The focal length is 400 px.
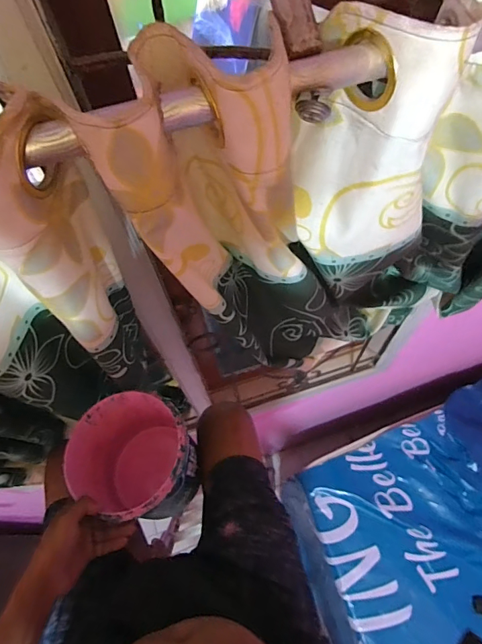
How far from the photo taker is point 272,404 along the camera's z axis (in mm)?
1491

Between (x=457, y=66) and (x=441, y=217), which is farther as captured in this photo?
(x=441, y=217)

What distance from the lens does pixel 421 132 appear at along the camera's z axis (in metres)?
0.30

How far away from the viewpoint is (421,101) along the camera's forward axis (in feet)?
0.90

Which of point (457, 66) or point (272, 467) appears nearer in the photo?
point (457, 66)

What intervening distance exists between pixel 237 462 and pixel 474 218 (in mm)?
449

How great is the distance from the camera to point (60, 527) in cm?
46.3

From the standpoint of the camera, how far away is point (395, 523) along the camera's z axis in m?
1.55

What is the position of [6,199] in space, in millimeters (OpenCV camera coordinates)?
(-140, -73, 242)

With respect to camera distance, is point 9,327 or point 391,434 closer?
point 9,327

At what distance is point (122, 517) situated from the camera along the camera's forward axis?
0.50 meters

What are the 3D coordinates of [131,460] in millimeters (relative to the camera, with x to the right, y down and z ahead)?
(-193, 243, 712)

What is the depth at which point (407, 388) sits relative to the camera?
221.2cm

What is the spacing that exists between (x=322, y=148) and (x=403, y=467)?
1585 mm

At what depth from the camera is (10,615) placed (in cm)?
41.0

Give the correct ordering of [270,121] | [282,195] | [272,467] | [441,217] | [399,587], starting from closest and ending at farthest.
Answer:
[270,121] < [282,195] < [441,217] < [399,587] < [272,467]

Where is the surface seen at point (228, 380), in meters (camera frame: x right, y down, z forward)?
(-0.041, 0.193, 1.330)

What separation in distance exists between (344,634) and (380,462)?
68.3 centimetres

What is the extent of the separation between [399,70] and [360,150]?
2.76 inches

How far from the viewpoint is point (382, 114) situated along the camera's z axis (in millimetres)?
293

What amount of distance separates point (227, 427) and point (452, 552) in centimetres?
137.0

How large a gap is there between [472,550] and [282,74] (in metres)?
1.81

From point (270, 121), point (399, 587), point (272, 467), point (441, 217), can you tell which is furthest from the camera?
point (272, 467)
